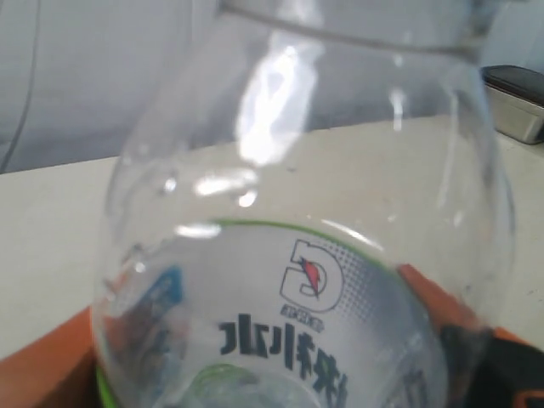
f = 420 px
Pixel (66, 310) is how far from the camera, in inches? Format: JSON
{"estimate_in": 11.2}

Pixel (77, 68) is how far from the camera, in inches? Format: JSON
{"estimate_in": 17.7}

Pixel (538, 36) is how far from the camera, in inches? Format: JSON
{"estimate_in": 36.6}

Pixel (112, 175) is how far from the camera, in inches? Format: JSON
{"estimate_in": 17.0}

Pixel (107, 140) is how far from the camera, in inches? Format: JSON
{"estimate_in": 20.1}

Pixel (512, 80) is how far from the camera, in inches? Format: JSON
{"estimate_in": 26.2}

